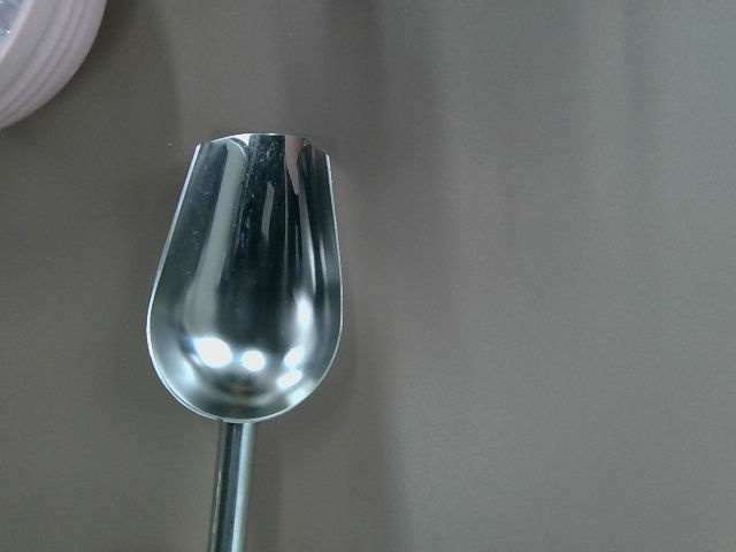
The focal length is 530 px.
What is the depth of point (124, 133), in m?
0.30
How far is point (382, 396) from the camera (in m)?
0.30
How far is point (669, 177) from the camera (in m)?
0.27
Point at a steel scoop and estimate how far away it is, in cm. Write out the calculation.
Pixel: (246, 305)
Edge pixels: (148, 342), (337, 342)
Apparent size = 337 - 148 = 189 px
Physical size ≈ 9.3 cm
Depth = focal length * physical size / apparent size = 530 * 9.3 / 189 = 26.1 cm
